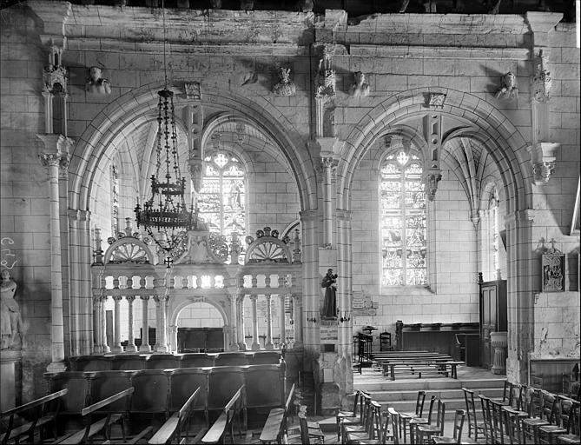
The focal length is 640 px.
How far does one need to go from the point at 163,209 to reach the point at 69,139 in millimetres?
2926

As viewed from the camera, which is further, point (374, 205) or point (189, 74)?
point (374, 205)

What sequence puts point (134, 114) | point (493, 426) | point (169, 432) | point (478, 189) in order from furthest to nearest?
point (478, 189)
point (134, 114)
point (493, 426)
point (169, 432)

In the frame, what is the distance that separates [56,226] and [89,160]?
4.95 ft

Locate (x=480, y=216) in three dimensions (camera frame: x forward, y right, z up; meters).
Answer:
(19.02, 5.68, 0.17)

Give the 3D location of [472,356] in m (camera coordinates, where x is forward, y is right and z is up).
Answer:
(17.12, 4.91, -3.61)

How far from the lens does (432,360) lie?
47.2 ft

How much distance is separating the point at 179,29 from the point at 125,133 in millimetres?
2446

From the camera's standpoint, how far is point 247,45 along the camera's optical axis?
1311 centimetres

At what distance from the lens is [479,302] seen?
58.2 ft

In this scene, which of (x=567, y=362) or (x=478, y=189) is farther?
(x=478, y=189)

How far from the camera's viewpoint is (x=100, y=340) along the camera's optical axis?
13.0 meters

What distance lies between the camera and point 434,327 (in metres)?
18.4

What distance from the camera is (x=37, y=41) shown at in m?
12.7

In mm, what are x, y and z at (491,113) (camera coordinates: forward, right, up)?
(13570, 4279, 2324)

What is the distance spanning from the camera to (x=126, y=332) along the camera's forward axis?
18344mm

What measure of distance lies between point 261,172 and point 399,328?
6175mm

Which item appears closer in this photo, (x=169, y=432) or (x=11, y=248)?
(x=169, y=432)

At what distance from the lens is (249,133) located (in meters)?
18.7

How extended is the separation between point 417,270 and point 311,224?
7.04m

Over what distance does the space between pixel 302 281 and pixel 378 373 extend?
363 centimetres

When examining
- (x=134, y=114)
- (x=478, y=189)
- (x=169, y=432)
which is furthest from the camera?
(x=478, y=189)

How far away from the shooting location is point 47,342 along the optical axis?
12438 millimetres
